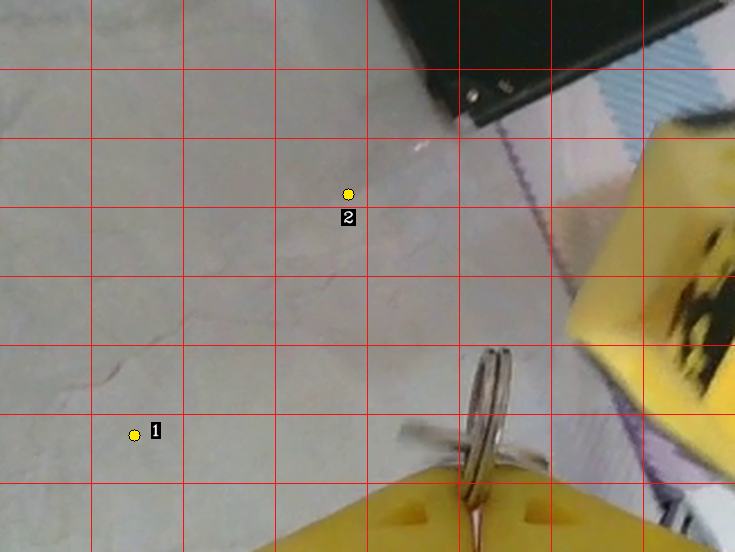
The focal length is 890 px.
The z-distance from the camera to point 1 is 0.297 metres.
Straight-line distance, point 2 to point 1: 0.199 metres.
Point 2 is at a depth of 0.462 metres.
